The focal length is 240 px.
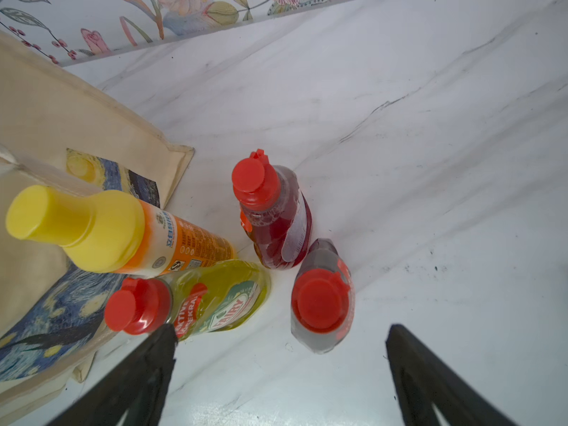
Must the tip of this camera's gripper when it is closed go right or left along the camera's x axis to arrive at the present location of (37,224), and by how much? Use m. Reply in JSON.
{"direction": "left", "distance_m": 0.125}

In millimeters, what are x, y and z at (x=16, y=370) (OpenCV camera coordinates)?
(-250, 137, 223)

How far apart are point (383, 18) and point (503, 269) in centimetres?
39.7

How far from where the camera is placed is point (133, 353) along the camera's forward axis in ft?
0.254

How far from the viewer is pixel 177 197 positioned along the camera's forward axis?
38.9 cm

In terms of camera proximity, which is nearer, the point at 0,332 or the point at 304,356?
the point at 0,332

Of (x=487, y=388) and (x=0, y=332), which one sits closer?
(x=0, y=332)

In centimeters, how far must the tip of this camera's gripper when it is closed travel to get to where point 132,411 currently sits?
5.2

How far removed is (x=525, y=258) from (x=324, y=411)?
282mm

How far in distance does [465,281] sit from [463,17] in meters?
0.378

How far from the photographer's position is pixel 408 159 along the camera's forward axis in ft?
1.091

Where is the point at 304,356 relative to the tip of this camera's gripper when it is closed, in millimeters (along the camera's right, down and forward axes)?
(25, 117, 201)

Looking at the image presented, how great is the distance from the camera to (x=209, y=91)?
0.435 metres

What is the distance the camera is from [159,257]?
0.606 feet

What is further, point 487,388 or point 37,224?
point 487,388

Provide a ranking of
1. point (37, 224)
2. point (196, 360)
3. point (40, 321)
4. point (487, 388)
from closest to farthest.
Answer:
point (37, 224), point (40, 321), point (487, 388), point (196, 360)

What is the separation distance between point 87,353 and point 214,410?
0.551 feet

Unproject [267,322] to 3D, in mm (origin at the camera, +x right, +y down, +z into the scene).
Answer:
(-23, 132, 316)

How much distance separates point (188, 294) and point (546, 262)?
0.377m

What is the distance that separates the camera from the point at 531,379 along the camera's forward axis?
0.254 m

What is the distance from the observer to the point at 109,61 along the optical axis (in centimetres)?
51.4

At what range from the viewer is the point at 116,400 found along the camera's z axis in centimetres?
6.5

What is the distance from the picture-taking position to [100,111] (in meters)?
0.236

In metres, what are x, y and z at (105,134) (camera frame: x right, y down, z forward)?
(-0.188, -0.077, 0.244)

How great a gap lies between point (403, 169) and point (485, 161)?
3.94 inches

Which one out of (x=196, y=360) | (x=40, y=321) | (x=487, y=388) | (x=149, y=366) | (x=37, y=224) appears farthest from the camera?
(x=196, y=360)

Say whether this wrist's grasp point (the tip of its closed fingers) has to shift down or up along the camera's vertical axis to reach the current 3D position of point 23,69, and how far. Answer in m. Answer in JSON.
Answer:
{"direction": "up", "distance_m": 0.149}
